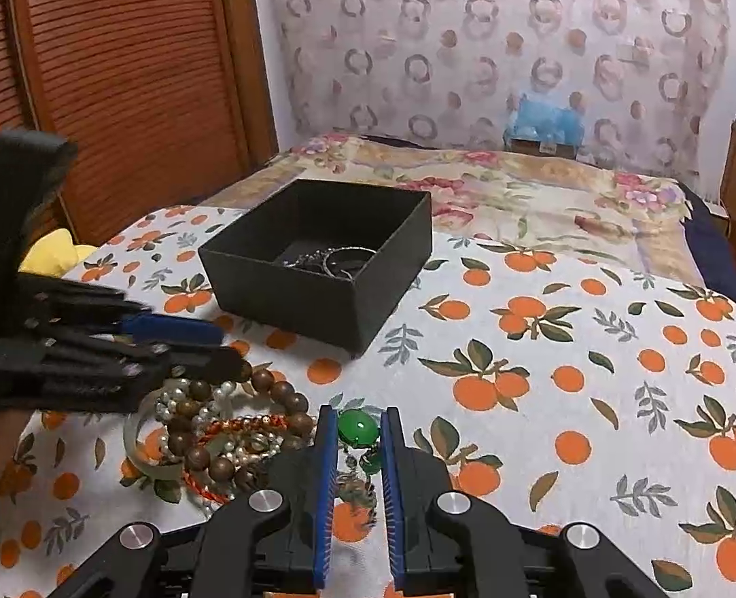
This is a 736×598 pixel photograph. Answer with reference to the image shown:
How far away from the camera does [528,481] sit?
181 mm

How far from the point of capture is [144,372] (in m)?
0.148

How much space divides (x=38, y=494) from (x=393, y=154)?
1.414 meters

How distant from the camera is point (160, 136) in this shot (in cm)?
103.2

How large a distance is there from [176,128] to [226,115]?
9.21 inches

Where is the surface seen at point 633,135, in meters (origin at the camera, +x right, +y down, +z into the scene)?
(1.260, -0.789, 1.589)

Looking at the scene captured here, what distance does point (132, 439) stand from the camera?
0.211 m

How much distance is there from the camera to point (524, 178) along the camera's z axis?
1199 mm

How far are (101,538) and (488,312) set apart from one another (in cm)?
28.2

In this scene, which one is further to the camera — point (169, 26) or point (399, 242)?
point (169, 26)

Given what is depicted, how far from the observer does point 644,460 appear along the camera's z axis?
17.5 centimetres

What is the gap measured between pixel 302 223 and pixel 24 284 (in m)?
0.251

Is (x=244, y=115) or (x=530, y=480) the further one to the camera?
(x=244, y=115)

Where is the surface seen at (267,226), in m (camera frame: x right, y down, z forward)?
(-0.084, -0.061, 0.343)

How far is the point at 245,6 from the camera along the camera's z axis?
1.754 meters

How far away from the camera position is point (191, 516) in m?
0.179

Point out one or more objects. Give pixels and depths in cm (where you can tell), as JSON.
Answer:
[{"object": "orange-print cloth", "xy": [599, 376], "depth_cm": 22.5}, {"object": "wooden wardrobe", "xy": [22, 64]}, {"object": "green-stone necklace", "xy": [359, 431]}, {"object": "yellow cloth", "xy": [52, 257], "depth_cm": 59.4}, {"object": "black open box", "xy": [321, 281], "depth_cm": 23.8}]

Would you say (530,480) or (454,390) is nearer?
(530,480)
